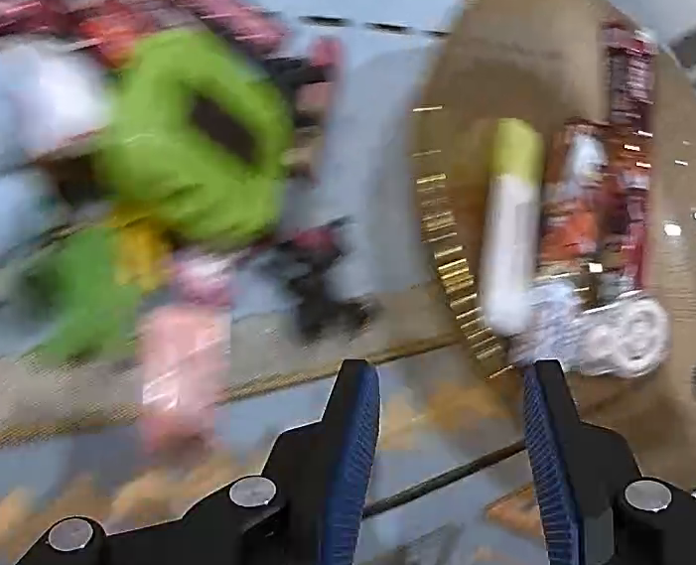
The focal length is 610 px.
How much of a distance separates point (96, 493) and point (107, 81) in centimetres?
13.6

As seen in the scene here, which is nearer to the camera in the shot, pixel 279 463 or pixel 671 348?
pixel 279 463

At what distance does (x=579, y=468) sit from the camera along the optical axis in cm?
8.4

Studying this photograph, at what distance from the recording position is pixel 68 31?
0.602ft

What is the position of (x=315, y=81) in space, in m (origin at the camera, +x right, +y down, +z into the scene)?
(-0.015, -0.081, 0.240)

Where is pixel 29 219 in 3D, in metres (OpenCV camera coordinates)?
(-0.081, -0.014, 0.139)

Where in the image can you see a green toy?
(196, 137)

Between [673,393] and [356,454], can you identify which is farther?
[673,393]

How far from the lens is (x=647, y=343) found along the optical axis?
0.306 m

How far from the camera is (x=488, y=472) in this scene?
26.6cm

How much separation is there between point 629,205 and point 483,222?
9.0 cm

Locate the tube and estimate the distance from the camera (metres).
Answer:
(513, 236), 0.293 metres

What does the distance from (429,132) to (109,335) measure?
0.135 m

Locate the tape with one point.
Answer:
(627, 330)

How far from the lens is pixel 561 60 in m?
0.315

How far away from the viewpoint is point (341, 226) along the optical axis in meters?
0.261

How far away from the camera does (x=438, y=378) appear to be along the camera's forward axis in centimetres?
26.7

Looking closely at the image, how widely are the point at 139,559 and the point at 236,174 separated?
14.4 cm

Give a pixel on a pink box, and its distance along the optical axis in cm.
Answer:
(181, 355), 16.5 cm

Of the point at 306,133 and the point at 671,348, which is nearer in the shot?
the point at 306,133

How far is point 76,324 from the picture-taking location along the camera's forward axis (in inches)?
7.55
